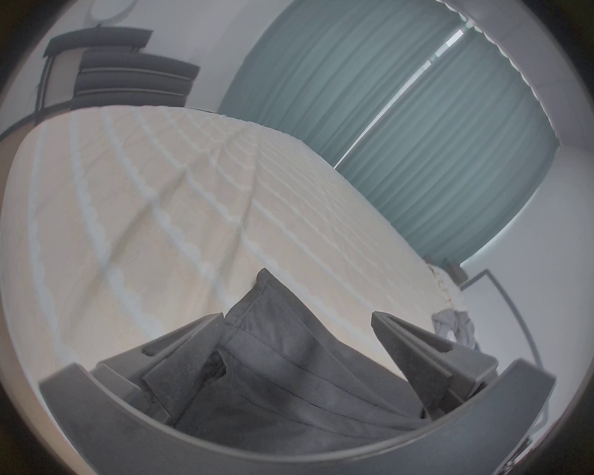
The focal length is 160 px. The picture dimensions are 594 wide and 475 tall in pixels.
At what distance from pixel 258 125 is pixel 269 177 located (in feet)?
1.77

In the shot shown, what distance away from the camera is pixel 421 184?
1.17 m

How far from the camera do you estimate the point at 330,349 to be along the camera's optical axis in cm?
15.7

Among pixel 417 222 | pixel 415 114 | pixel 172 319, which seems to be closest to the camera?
pixel 172 319

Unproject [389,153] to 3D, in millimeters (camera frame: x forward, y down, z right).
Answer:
(1176, -730, 809)

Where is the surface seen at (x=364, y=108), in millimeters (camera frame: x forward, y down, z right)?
(1082, -1103, 584)

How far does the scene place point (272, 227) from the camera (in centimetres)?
25.9

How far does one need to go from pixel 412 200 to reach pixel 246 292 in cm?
161.8

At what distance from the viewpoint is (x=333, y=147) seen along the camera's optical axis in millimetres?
1330

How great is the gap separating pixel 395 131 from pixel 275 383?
1.65m

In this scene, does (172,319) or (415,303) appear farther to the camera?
(415,303)

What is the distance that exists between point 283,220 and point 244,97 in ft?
6.38

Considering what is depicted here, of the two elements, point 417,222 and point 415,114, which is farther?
point 417,222

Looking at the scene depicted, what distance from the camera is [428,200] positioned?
1.20 meters

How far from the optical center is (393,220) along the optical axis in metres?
1.40

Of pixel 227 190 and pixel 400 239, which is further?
pixel 400 239

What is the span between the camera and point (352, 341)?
0.20m

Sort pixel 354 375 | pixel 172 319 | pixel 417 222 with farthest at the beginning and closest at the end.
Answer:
pixel 417 222 > pixel 354 375 > pixel 172 319

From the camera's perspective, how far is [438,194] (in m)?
1.13

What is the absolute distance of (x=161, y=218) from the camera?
0.15 meters

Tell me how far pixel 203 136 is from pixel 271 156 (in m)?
0.22

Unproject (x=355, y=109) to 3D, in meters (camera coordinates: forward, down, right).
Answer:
(1.114, -1.106, 0.507)

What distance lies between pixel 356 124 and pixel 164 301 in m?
1.62
